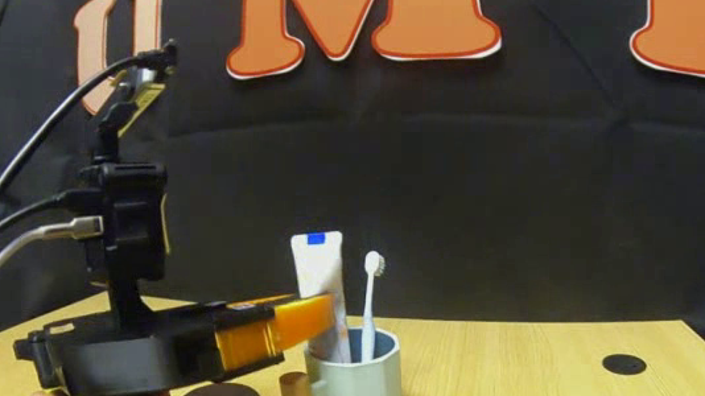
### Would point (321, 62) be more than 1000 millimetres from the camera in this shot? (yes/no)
no

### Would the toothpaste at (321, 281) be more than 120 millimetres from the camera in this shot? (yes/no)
yes

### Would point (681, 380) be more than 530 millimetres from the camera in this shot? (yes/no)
no

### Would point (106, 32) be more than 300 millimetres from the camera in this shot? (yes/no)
yes

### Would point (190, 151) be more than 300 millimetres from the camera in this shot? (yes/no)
yes

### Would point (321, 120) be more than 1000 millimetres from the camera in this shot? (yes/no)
no

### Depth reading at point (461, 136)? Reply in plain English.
It's roughly 501 millimetres from the lens.

